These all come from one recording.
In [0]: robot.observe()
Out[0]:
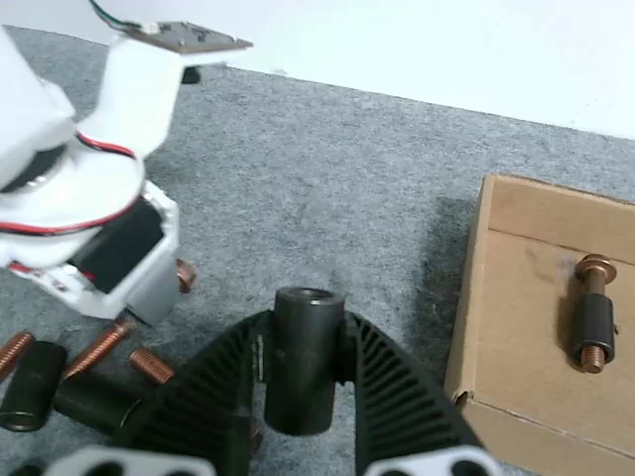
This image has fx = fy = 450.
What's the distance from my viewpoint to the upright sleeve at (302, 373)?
The distance between the camera and the upright sleeve at (302, 373) comes out to 11.6 centimeters.
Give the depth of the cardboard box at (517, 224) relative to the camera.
The cardboard box at (517, 224) has a depth from the camera of 27.7 centimeters.
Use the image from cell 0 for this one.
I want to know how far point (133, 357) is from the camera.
Point (133, 357) appears at a camera distance of 19.9 centimeters.
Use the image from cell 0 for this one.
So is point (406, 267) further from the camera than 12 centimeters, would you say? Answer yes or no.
Yes.
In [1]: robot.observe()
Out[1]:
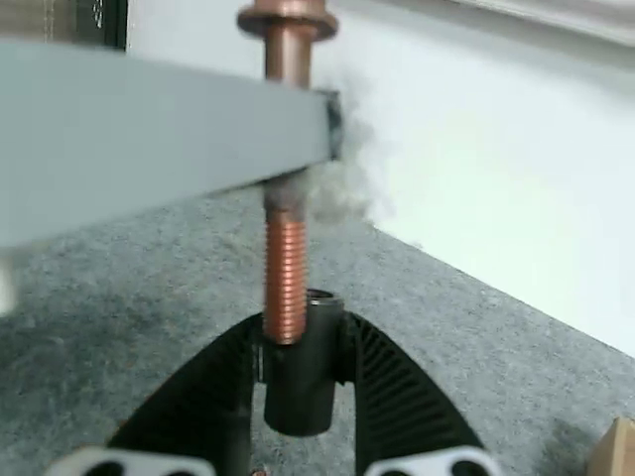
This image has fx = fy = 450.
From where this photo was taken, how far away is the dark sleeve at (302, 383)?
Seen from the camera, the dark sleeve at (302, 383) lies at a depth of 10.9 centimeters.
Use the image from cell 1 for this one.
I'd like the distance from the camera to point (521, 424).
The distance from the camera to point (521, 424) is 29.4 centimeters.
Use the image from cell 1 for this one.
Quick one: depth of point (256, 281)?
The distance between the camera and point (256, 281) comes out to 36.1 centimeters.
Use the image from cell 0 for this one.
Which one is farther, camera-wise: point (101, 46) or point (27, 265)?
As for point (101, 46) and point (27, 265), the farther away is point (101, 46).
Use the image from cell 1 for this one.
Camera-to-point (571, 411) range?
Point (571, 411) is at a depth of 31.8 centimeters.
